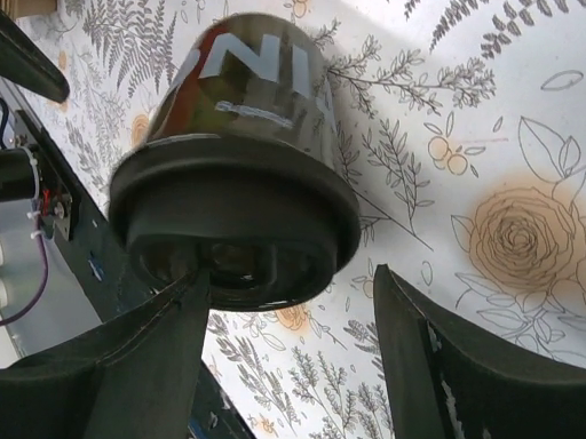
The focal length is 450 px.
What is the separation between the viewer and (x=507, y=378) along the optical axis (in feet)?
0.197

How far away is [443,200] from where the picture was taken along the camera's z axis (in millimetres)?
187

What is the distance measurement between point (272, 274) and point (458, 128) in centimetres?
9.6

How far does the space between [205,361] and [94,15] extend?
0.305 m

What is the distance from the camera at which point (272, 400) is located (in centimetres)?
29.7

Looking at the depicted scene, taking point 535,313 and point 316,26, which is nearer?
point 535,313

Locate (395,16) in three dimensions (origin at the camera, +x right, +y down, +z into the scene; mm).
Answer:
(43, -85, 187)

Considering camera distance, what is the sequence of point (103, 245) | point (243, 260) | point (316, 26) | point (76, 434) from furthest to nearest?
point (103, 245)
point (316, 26)
point (243, 260)
point (76, 434)

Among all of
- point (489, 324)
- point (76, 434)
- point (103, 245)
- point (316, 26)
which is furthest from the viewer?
point (103, 245)

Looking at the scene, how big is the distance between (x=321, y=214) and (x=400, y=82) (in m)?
0.086

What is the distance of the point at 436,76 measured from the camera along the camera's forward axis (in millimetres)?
179

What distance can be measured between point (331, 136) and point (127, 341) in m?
0.106

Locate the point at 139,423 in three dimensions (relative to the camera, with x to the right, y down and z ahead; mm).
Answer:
(-29, 38, 84)

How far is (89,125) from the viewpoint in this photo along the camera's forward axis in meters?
0.431

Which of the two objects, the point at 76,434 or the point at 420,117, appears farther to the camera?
the point at 420,117

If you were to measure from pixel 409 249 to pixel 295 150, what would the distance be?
8.9 cm

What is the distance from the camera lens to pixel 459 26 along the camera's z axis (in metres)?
0.170

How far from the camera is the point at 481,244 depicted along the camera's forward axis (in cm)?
17.8

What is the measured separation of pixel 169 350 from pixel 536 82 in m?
0.146

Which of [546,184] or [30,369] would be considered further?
[546,184]

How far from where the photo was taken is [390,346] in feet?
0.408

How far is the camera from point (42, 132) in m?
0.538

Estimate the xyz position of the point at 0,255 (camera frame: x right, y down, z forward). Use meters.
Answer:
(-0.540, 0.067, 0.826)
